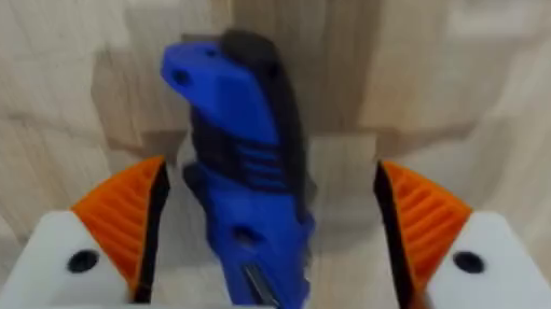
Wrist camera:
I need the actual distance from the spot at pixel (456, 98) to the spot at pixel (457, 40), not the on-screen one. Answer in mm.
approximately 31 mm
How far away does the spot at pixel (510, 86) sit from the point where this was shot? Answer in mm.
approximately 189 mm
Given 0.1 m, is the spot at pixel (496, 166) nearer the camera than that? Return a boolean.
false
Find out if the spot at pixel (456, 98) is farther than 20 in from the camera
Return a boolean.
false
